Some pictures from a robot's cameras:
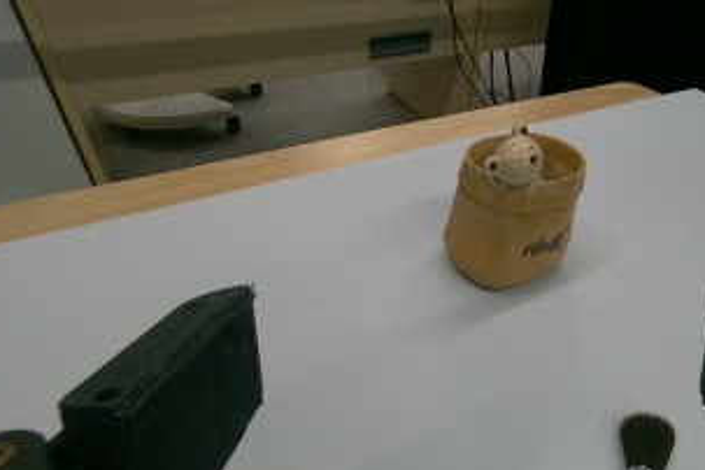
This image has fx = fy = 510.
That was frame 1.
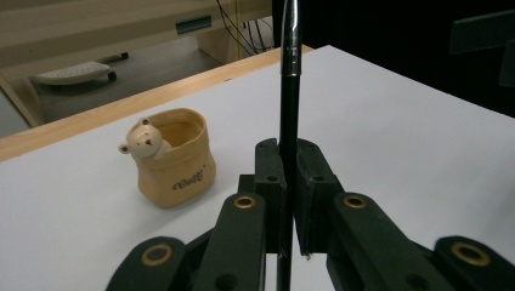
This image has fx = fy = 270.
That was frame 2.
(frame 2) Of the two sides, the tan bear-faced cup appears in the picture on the left.
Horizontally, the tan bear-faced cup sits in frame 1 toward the right.
